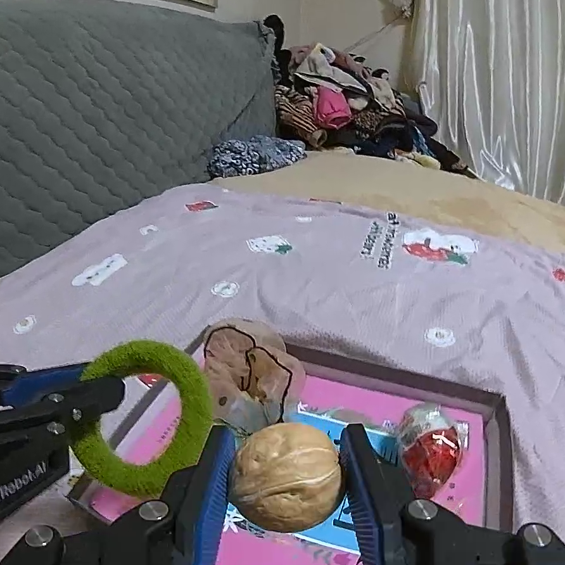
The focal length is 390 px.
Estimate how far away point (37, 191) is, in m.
0.610
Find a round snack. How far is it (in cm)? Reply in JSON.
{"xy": [284, 474], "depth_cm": 9.6}
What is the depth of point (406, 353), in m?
0.399
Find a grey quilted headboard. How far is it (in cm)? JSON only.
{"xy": [56, 114], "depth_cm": 59.8}
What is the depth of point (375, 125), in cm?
152.3
